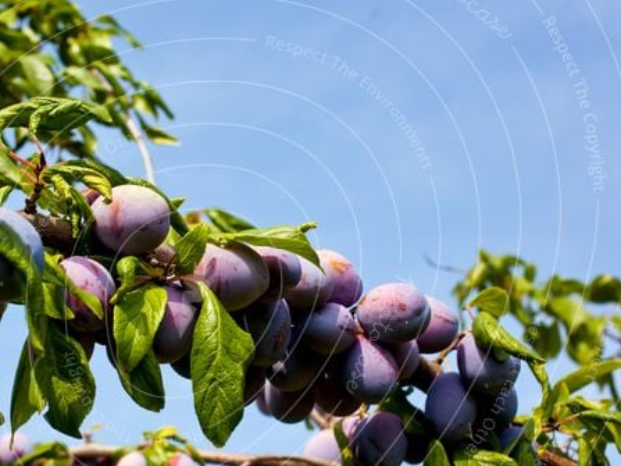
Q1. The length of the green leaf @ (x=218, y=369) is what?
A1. The span of the green leaf @ (x=218, y=369) along its longest direction is 6.7 cm.

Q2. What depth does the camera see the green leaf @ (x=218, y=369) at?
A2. The green leaf @ (x=218, y=369) lies at roughly 65.4 cm from the camera.

